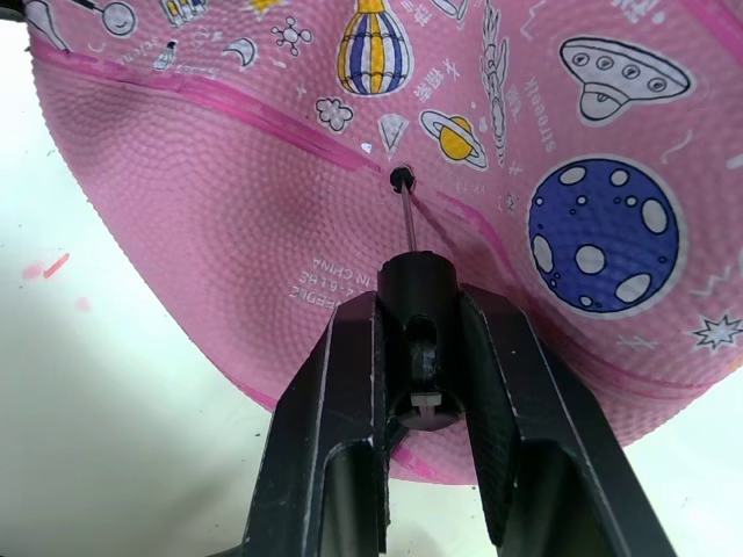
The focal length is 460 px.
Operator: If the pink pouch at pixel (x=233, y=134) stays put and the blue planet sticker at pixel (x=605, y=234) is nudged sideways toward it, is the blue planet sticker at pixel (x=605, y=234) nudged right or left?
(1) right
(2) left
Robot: 2
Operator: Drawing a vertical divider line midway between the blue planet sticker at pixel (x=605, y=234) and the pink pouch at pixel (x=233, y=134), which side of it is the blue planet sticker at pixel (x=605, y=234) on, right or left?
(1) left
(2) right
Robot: 2
